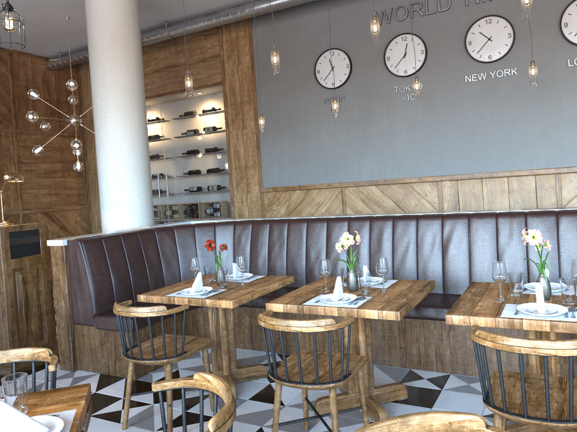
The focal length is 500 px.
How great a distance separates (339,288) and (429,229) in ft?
5.00

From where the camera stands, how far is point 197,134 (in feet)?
27.0

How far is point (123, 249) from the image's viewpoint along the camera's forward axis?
15.1 ft

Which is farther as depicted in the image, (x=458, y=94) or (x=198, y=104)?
(x=198, y=104)

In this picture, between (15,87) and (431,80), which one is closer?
(431,80)

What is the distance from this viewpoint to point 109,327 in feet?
13.5

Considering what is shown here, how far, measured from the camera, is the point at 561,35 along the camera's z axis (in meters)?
5.62

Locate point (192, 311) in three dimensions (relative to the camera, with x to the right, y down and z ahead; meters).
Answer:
(-0.90, 1.09, 4.65)

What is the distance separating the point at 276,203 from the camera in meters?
7.52

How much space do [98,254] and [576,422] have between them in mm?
3699

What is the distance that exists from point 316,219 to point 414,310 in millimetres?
1386

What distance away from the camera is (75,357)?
4.35 m

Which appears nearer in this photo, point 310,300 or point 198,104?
point 310,300

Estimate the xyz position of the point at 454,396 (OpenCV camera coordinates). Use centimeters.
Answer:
(111, 135, 333)

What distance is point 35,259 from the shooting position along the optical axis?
4.59 metres

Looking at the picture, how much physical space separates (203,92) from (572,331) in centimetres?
682

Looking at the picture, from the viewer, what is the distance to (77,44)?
8.33 metres

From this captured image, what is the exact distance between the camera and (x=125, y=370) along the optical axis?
408cm

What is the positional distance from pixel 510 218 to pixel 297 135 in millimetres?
3867

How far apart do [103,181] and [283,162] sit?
8.90 ft

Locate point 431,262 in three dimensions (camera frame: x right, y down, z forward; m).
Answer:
(1.20, 0.57, 4.19)

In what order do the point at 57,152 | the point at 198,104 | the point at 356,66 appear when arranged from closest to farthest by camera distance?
the point at 356,66, the point at 198,104, the point at 57,152

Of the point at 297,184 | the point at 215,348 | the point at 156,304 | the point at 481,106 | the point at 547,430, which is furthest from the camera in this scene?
the point at 297,184
